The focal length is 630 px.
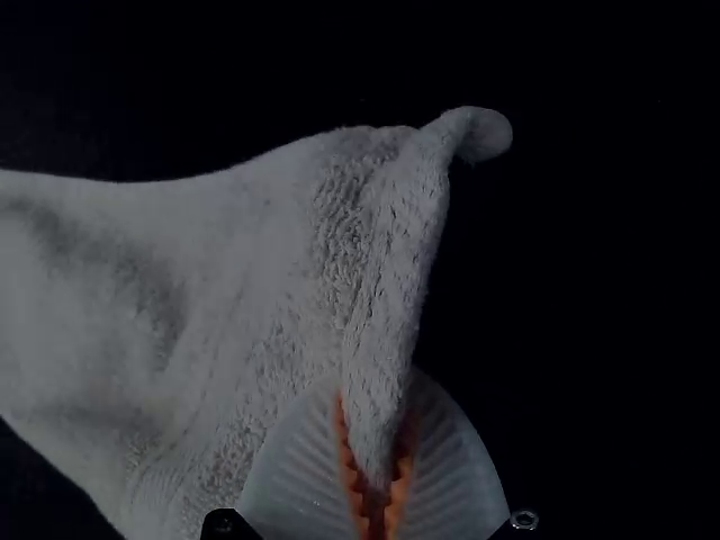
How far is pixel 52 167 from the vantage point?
0.26 meters

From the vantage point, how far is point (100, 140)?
0.809ft

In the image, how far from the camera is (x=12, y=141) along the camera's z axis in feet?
0.91

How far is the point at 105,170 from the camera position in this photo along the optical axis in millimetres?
241

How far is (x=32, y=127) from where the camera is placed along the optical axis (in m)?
0.27

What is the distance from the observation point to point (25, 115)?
277mm

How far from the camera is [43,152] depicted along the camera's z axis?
0.866 ft

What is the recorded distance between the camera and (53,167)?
0.847ft
